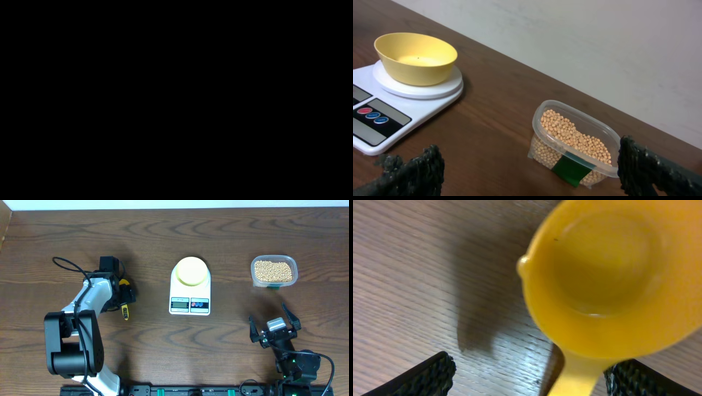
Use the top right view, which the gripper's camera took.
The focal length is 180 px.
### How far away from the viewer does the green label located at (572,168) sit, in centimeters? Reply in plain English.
The camera sees the green label located at (572,168) at a depth of 26.3 centimeters.

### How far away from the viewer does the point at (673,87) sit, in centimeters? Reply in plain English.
The camera sees the point at (673,87) at a depth of 52.1 centimeters.

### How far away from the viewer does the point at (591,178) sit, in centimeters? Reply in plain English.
The camera sees the point at (591,178) at a depth of 26.6 centimeters.

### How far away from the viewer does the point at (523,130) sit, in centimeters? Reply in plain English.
The camera sees the point at (523,130) at a depth of 34.9 centimeters.

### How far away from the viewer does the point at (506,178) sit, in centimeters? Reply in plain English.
The camera sees the point at (506,178) at a depth of 25.5 centimeters.

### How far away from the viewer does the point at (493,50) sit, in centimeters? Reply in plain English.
The camera sees the point at (493,50) at a depth of 62.9 centimeters.

